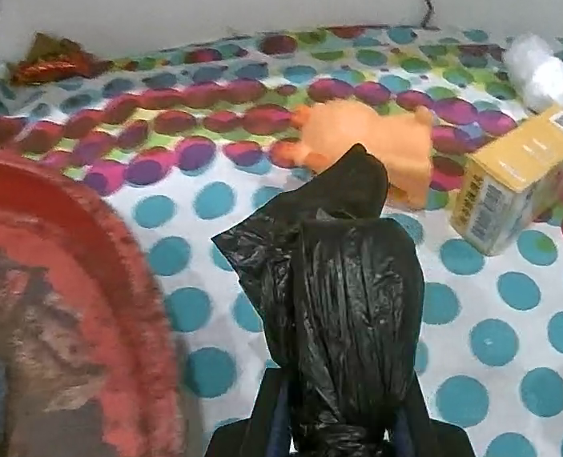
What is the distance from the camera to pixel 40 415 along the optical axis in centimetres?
19.3

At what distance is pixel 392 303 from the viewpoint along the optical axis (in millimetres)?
102

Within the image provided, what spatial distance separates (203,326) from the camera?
0.221 metres

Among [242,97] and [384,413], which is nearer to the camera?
[384,413]

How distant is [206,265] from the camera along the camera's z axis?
0.799 ft

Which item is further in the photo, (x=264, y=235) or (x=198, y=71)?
(x=198, y=71)

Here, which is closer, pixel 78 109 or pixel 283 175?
pixel 283 175

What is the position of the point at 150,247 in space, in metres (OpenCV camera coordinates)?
(-0.069, 0.009, 0.252)

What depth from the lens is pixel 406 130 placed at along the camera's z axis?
238 mm

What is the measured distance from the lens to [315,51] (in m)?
0.368

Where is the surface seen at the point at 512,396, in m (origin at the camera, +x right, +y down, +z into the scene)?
(0.100, 0.073, 0.189)

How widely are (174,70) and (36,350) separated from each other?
23.5 centimetres

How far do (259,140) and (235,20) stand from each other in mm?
141

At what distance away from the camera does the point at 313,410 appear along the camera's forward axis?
101 millimetres

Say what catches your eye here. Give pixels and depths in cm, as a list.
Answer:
- red tray (85,226): 23.0 cm
- knotted black plastic bag (346,324): 10.5 cm

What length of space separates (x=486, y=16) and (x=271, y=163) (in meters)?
0.262

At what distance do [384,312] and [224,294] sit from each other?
0.139 metres

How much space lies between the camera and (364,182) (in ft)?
0.484
